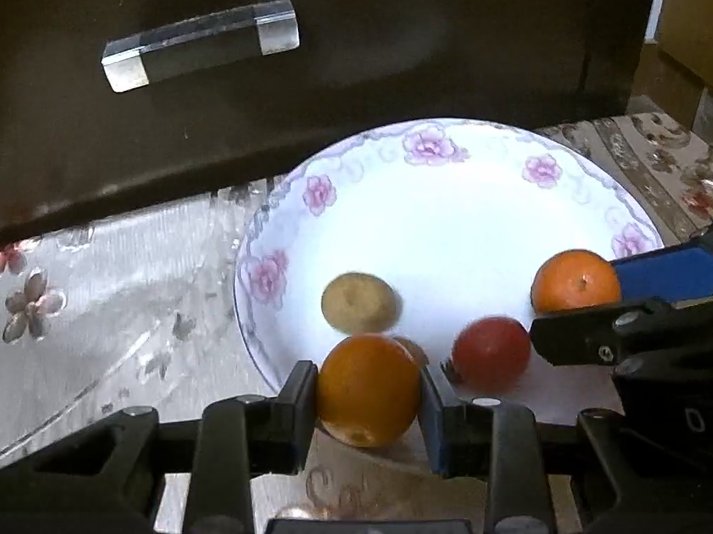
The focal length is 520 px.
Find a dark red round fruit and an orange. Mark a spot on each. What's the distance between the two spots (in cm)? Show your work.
Dark red round fruit: pixel (493, 348), depth ≈ 17.6 cm
Orange: pixel (369, 389), depth ≈ 12.8 cm
Difference across the image ≈ 4.4 cm
Depth difference = 17.6 − 12.8 = 4.8 cm
Total distance = √(difference across the image² + depth difference²) = √(4.4² + 4.8²) = 6.5 cm
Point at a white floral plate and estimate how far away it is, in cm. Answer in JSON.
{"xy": [454, 210], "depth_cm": 25.0}
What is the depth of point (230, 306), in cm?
23.0
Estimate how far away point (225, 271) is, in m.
0.24
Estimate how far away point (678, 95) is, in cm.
73.9
